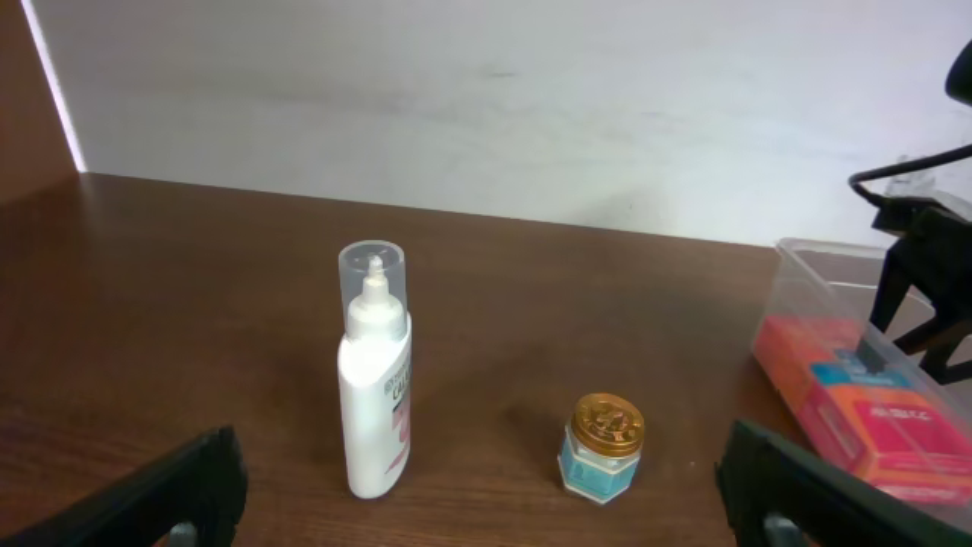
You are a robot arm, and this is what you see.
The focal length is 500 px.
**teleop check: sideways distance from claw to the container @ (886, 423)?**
Roughly 0.241 m right.

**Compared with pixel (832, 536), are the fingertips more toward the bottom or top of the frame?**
The fingertips are closer to the top edge than pixel (832, 536).

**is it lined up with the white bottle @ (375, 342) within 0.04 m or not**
No.

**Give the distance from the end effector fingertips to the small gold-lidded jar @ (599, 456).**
About 0.189 m from the small gold-lidded jar @ (599, 456).

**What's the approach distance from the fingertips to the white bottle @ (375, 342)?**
0.118 m along the approach axis.

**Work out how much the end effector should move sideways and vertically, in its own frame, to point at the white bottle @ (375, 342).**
Aligning the claw with the white bottle @ (375, 342) in the gripper's own frame takes 0.051 m left and 0.055 m down.

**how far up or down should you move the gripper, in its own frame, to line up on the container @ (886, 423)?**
The TCP, moving up or down in the tool frame to center on the container @ (886, 423), needs to go 0.138 m down.

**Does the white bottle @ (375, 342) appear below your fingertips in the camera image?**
No.

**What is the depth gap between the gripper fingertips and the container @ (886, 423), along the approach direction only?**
I'd say 0.155 m.

